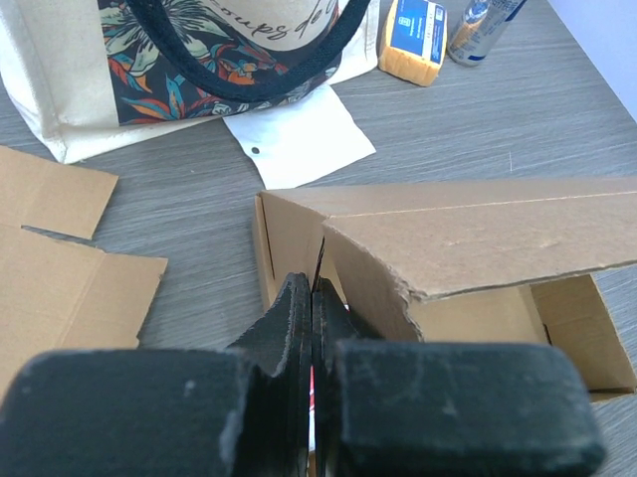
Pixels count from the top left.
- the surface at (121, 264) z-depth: 11.4 inches.
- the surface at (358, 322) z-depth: 4.1 inches.
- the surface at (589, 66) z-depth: 21.8 inches.
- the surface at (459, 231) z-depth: 4.3 inches.
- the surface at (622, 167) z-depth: 18.8 inches.
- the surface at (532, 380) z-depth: 1.3 inches.
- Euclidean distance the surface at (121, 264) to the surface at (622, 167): 22.2 inches.
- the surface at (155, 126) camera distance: 13.8 inches.
